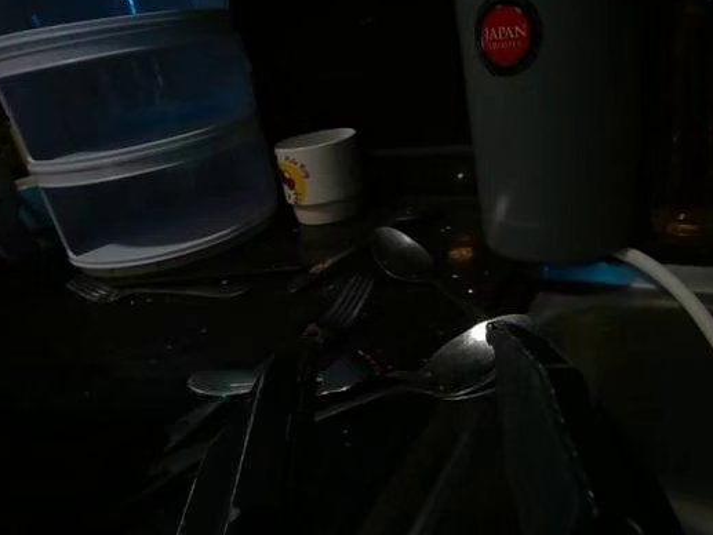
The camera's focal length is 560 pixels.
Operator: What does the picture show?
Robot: A dark countertop with scattered spoons and forks, a white cup, stacked clear containers and a tall grey container.
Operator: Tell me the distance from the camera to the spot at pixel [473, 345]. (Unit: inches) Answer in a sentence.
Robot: In this image, the depth of the spot at pixel [473, 345] is roughly 11.8 inches.
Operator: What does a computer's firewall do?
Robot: Filters network traffic
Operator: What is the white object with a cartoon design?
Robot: A cup
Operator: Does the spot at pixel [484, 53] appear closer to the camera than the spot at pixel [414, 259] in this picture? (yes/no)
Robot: yes
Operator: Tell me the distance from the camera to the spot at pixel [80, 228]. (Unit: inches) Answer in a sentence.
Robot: In this image, the depth of the spot at pixel [80, 228] is roughly 21.8 inches.
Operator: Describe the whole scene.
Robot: In a dimly lit scene, spoons and forks lie scattered on a dark surface in front of two dark gripper fingers. Behind them are stacked clear containers with pale rims, a white cup with a cartoon design, and a tall grey container with a round red label. A pale hose or cable curves in at the right.
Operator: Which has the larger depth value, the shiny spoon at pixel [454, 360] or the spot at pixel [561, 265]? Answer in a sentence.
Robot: For the shiny spoon at pixel [454, 360] versus the spot at pixel [561, 265], the deeper object is the spot at pixel [561, 265].
